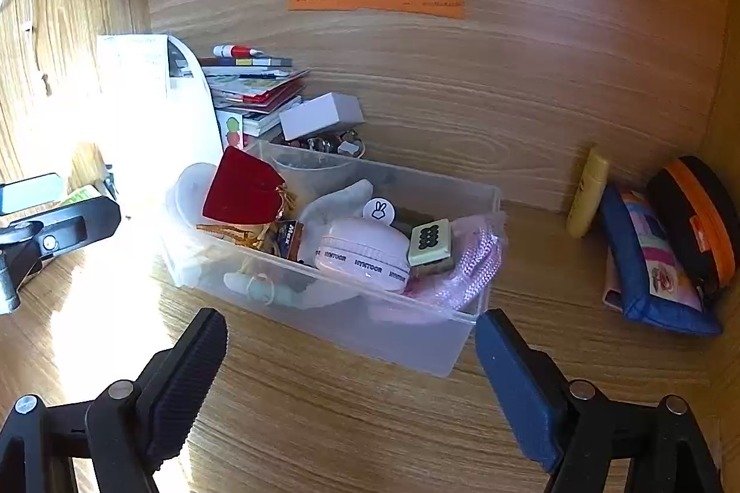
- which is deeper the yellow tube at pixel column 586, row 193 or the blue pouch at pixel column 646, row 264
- The yellow tube is the farther one.
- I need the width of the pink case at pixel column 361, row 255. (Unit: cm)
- My estimate is 3.7 centimeters.
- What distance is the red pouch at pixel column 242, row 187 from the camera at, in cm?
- Roughly 28.0 centimeters.
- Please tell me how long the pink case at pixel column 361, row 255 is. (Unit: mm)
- Around 56 millimeters long.
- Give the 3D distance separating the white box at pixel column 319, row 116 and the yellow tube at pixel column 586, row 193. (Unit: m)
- About 0.302 meters.
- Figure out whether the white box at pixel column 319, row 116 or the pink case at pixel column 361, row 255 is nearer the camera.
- The pink case is closest.
